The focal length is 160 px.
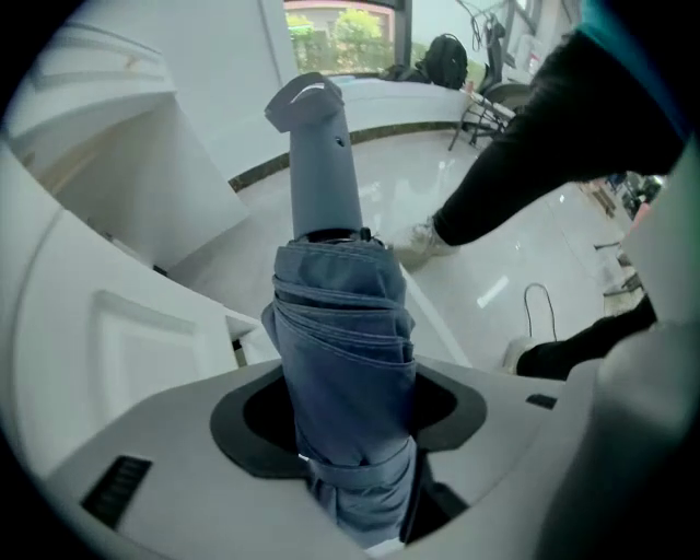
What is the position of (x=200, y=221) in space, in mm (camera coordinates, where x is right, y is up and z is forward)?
(-715, 279, 619)

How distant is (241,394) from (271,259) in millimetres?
638

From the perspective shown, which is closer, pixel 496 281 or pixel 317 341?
pixel 317 341

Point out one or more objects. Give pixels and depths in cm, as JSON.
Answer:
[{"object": "folded blue umbrella", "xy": [345, 362], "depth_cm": 5.7}]

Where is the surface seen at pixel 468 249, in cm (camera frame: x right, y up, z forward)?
(46.9, 11.4, 56.1)

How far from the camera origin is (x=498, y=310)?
459 millimetres

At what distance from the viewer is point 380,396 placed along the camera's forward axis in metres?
0.059

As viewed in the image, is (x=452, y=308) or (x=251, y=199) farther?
(x=251, y=199)

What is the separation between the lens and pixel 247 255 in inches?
25.39

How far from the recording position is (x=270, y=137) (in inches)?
28.45

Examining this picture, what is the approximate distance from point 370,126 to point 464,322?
4.308 ft

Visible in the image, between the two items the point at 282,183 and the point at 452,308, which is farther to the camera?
the point at 282,183

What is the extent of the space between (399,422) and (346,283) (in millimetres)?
71

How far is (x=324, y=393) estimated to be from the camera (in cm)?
6.0

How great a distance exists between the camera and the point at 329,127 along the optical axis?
0.075m

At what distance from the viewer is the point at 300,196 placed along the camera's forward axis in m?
0.079

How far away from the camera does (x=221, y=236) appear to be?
71.4cm

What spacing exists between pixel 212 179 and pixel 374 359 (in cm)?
84.9
